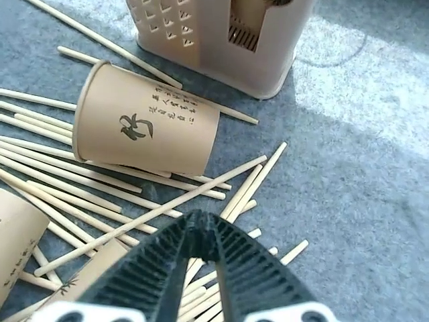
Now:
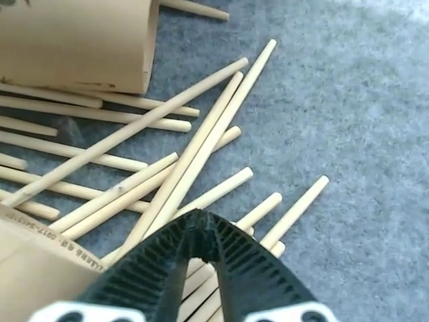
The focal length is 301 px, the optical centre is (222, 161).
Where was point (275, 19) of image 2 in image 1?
[287, 126]
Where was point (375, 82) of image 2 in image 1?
[349, 179]
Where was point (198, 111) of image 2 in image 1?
[230, 186]
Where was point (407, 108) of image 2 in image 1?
[368, 199]
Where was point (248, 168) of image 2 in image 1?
[258, 228]
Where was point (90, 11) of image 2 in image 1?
[184, 142]
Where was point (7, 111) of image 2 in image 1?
[111, 173]
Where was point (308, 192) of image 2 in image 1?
[295, 249]
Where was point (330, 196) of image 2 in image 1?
[309, 252]
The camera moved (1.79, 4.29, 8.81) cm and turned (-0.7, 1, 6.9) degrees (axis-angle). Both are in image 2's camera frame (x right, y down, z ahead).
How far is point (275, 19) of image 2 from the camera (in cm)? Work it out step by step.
Same point in image 1: (287, 126)
Lens distortion: small
Corrected for the turn = (287, 126) rotated by (0.7, -1, -6.9) degrees = (277, 115)
Disparity in y = 115 − 19 = 96 px
Pixels from centre = 115 − 161 = -46 px
Depth = (focal length × move down − pixels from centre × move ahead) / disparity = (301 × 4.29 − (-46) × 8.81) / 96 = (1291.29 − (-405.26)) / 96 = 1696.55 / 96 = 17.7 cm
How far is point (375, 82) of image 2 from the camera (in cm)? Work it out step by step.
Same point in image 1: (349, 179)
Lens distortion: small
Corrected for the turn = (349, 179) rotated by (0.7, -1, -6.9) degrees = (344, 160)
Disparity in y = 160 − 82 = 78 px
Pixels from centre = 160 − 161 = -1 px
Depth = (focal length × move down − pixels from centre × move ahead) / disparity = (301 × 4.29 − (-1) × 8.81) / 78 = (1291.29 − (-8.81)) / 78 = 1300.1 / 78 = 16.7 cm
